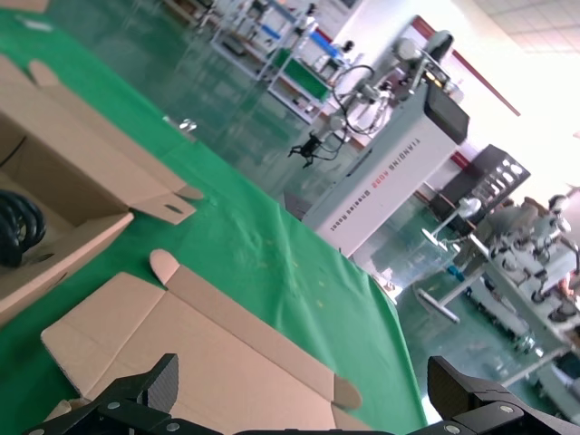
### Which has the lower depth value, the spot at pixel (62, 139) or the spot at pixel (410, 75)? Answer in a sentence.
The nearer to the camera, of the spot at pixel (62, 139) and the spot at pixel (410, 75), is the spot at pixel (62, 139).

### How big is the depth gap between the spot at pixel (315, 25) and the spot at pixel (209, 370)? Answer in a sentence.
The spot at pixel (315, 25) sits deeper in the scene than the spot at pixel (209, 370), by 4.65 meters.

### quick q: the spot at pixel (374, 257) under 5 meters from the cam? Yes or no?
Yes

### What distance separates the spot at pixel (485, 51) from the camera? Answer in a sentence.
From the lens, the spot at pixel (485, 51) is about 5.16 meters away.

